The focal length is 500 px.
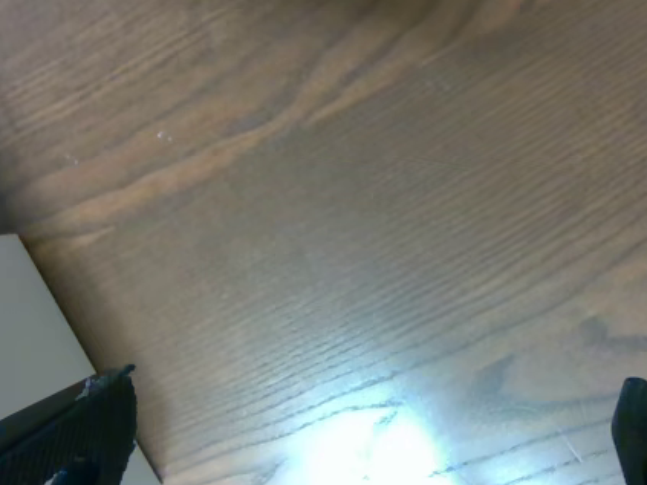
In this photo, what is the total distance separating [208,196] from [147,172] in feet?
0.139

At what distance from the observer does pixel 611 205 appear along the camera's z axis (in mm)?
279

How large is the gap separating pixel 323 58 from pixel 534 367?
0.227 m

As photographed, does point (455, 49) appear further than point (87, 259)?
No

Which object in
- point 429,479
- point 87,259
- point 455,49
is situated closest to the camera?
point 455,49

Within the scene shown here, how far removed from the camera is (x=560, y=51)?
0.277 metres

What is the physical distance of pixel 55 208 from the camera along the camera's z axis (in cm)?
33.4

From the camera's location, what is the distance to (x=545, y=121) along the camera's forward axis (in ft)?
0.922

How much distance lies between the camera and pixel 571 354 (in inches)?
11.38

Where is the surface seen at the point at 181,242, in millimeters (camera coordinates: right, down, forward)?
(-89, 0, 322)

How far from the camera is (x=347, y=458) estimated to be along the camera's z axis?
316 millimetres

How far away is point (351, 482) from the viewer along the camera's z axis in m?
0.317

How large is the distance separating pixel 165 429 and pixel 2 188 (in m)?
0.188

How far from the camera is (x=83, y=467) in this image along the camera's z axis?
0.088 meters

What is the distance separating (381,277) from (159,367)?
6.09 inches

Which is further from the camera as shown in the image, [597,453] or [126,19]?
[126,19]

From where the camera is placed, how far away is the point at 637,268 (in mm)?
279

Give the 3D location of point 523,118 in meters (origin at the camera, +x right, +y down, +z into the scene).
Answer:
(0.119, -0.074, 0.283)

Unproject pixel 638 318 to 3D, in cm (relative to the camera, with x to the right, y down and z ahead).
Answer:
(18.9, 4.6, 28.1)

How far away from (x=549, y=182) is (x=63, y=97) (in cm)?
30.7

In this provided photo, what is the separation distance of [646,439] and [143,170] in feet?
1.002

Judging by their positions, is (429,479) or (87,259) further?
(87,259)

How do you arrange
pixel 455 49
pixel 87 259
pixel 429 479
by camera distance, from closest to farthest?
1. pixel 455 49
2. pixel 429 479
3. pixel 87 259
